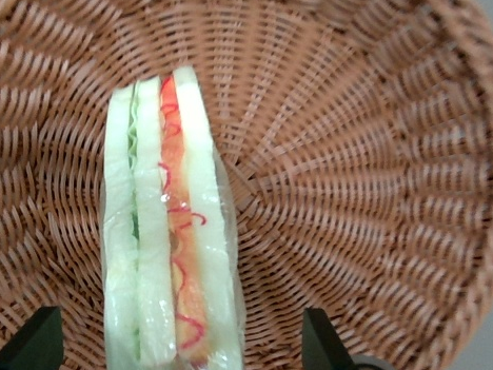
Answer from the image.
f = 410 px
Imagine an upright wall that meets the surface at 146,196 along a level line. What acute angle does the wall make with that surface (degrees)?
50
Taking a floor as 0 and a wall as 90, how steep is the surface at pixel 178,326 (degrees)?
39
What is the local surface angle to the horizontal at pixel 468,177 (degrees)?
65
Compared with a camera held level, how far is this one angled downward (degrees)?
78
